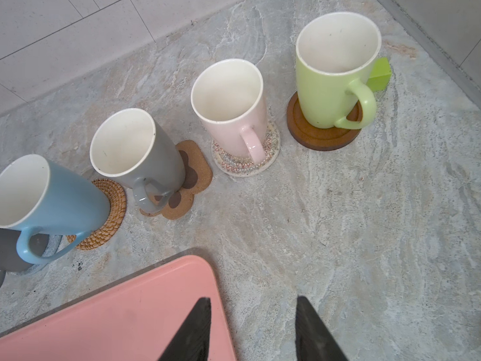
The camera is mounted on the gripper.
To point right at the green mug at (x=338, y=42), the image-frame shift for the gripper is up.
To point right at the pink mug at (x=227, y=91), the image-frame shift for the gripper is up.
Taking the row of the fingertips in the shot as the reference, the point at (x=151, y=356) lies below it.
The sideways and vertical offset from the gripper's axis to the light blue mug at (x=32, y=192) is 0.288 meters left and 0.054 meters down.
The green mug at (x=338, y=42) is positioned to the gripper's right.
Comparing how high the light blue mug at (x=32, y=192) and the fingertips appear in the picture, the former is higher.
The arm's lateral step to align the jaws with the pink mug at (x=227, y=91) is 0.030 meters left.
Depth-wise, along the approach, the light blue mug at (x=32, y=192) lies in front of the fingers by 0.189 meters.
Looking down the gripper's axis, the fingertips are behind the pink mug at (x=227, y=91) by 0.233 meters.
